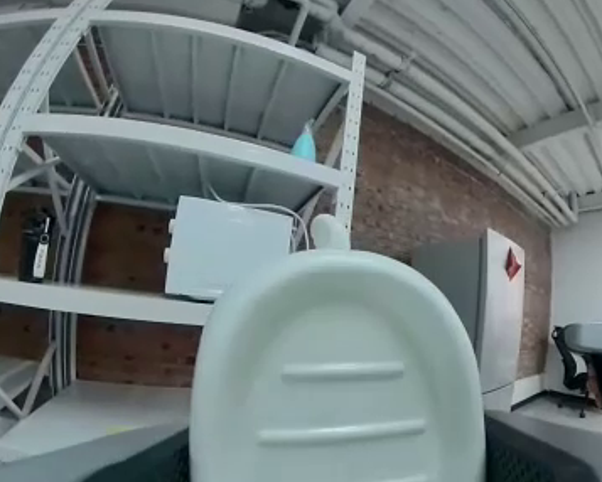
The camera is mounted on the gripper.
**Question:** Report the depth value at the soap dish at (338, 376).
**Answer:** about 0.060 m

**Question:** For point (378, 103) and point (491, 329), which is farther from the camera?
**Answer:** point (378, 103)

**Question:** Checking: how far is point (152, 265) from my camera right now?
**Answer:** about 1.122 m

**Question:** Okay, point (223, 198) versus point (260, 356): which one's closer to the camera?
**Answer:** point (260, 356)

**Question:** Depth reading at point (312, 157)?
**Answer:** about 0.785 m

**Question:** How much distance separates the camera from point (525, 196)?
**Answer:** about 2.256 m

**Question:** Let me check the distance from point (491, 329) to point (312, 157).
**Answer:** about 1.146 m

